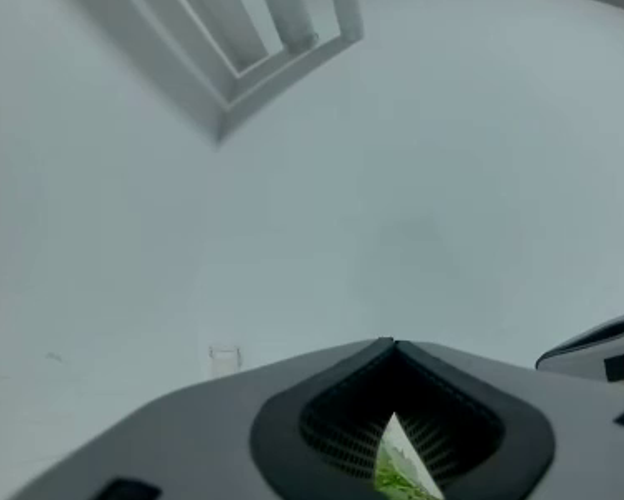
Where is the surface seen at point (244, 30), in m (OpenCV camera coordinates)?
(-0.326, -0.834, 0.809)

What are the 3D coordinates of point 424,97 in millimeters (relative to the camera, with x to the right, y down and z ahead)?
(320, -476, 630)

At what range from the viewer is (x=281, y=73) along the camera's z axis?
86.4 centimetres

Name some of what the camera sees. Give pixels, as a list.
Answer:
- green flowers (399, 475)

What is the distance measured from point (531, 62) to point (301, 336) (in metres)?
1.174

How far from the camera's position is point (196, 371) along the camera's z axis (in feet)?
2.349

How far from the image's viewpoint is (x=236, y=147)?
84.3cm

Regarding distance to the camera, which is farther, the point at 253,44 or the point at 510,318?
the point at 253,44

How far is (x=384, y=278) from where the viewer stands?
58.0 cm

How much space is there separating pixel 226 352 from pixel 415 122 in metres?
0.820

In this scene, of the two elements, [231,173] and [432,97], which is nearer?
[432,97]

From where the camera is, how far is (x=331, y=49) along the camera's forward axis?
81.3 cm

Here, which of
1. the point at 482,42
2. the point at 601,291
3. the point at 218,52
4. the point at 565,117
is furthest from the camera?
the point at 218,52

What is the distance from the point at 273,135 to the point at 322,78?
27.5cm

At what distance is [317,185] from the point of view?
0.695 meters

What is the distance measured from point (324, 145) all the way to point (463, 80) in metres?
0.507

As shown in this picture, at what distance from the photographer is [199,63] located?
2.473 feet

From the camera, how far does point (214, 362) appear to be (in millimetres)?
641
